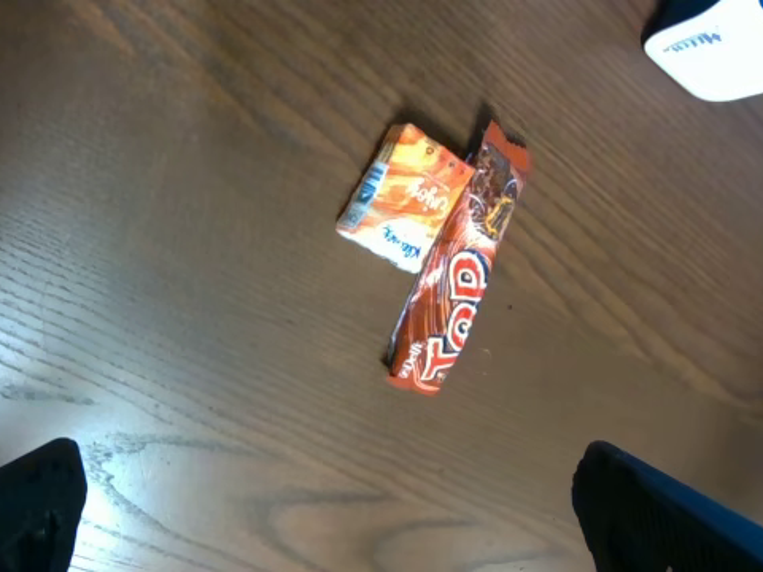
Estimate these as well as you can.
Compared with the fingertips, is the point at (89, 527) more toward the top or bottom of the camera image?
Bottom
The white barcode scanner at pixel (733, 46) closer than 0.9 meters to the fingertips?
Yes
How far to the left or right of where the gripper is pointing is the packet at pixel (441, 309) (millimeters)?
73 to the right
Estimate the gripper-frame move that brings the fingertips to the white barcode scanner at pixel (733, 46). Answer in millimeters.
254 to the right; 67 up; 283 forward
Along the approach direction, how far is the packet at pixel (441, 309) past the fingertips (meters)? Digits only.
0.218
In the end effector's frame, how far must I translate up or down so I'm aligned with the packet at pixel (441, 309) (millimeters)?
84 down
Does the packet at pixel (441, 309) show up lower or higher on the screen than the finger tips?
Higher
